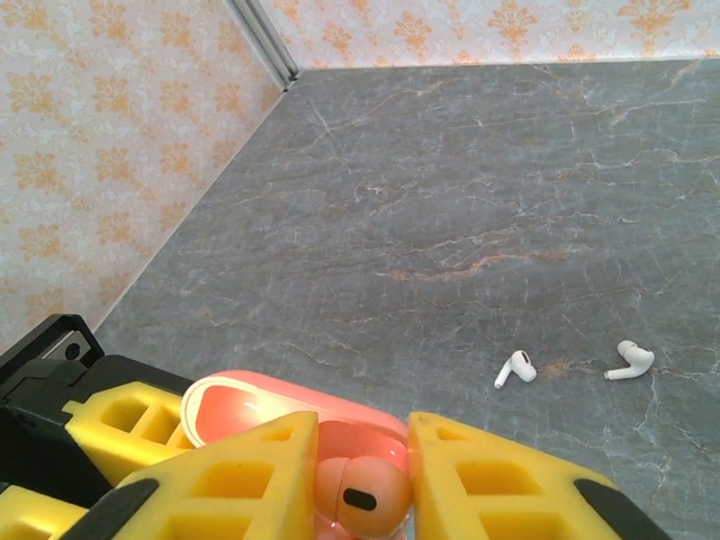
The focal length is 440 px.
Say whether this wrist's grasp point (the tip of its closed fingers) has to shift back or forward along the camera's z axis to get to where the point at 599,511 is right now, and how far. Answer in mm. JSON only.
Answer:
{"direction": "back", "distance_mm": 37}

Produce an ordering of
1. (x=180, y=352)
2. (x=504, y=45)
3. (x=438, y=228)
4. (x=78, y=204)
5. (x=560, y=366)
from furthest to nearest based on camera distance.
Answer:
(x=78, y=204) → (x=504, y=45) → (x=180, y=352) → (x=438, y=228) → (x=560, y=366)

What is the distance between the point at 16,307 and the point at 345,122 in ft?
1.684

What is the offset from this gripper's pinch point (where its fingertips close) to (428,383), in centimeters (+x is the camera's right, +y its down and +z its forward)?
(5.1, 5.9, 26.1)

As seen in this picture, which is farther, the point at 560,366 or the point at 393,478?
the point at 560,366

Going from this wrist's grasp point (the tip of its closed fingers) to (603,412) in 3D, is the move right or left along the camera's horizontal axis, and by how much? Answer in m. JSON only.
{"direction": "right", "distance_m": 0.159}

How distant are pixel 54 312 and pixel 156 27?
438mm

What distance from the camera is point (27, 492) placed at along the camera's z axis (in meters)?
0.101

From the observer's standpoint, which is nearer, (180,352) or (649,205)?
(649,205)

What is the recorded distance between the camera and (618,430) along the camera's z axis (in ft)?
0.927

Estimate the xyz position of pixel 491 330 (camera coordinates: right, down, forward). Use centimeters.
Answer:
(10.3, 5.2, 35.6)

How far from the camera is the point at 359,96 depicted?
2.074 ft

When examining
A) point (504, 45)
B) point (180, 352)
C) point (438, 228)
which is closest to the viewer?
point (438, 228)

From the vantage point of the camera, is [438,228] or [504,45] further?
[504,45]

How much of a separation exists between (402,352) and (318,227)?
0.651ft

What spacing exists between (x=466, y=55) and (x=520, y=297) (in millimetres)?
379

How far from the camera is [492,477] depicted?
0.234ft

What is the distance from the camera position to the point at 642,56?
18.28 inches

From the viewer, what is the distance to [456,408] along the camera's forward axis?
334mm

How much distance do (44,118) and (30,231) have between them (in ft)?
0.486

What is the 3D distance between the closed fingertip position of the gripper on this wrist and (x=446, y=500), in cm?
3.6

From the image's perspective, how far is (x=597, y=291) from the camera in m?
0.337

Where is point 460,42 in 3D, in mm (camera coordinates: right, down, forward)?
(126, -294, 573)

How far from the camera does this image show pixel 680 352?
29.2 centimetres

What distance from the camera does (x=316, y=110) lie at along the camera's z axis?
66.1 centimetres

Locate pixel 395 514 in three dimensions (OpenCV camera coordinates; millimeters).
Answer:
(6, 48, 85)

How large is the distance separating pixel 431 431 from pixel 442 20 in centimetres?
60.0
